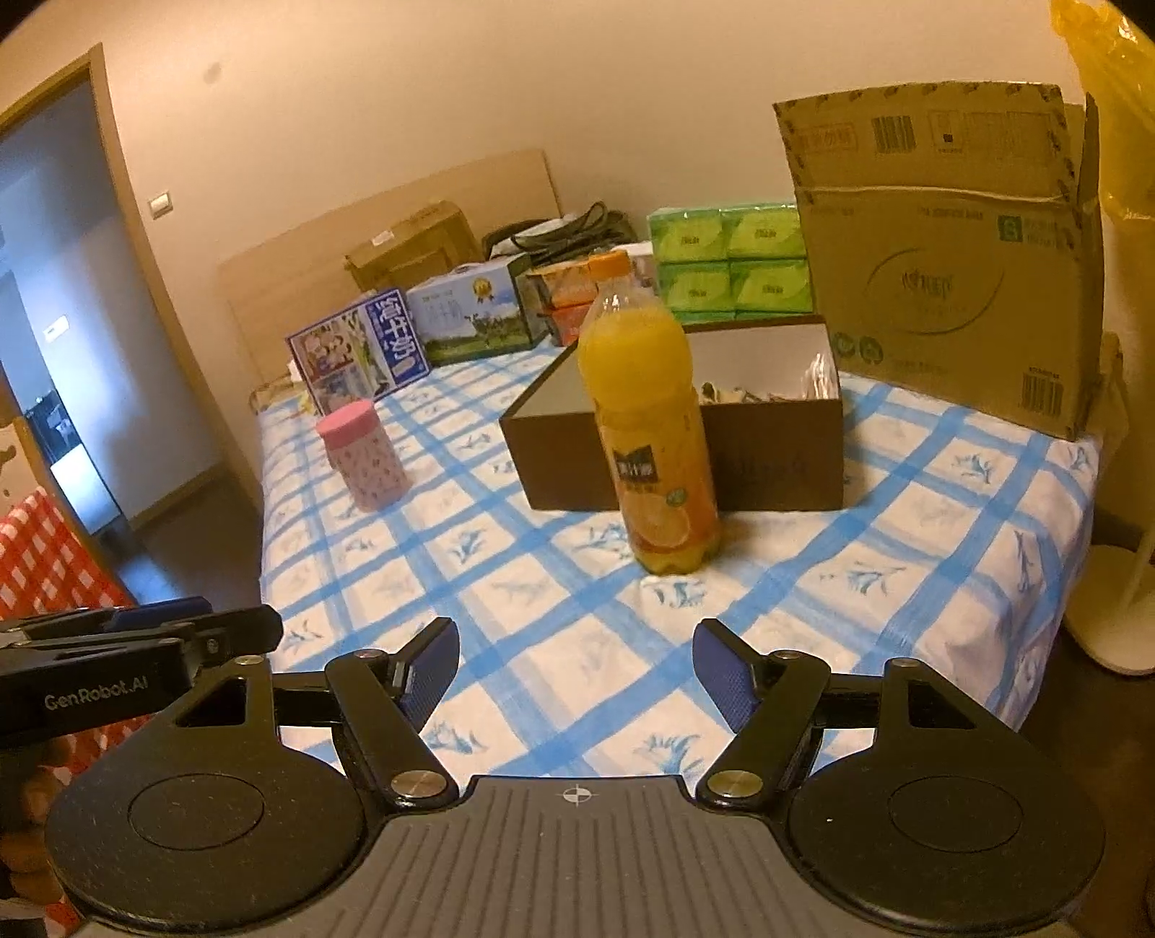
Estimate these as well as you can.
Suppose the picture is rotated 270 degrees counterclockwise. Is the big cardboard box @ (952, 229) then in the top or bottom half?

bottom

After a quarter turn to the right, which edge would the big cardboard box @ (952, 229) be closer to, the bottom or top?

bottom

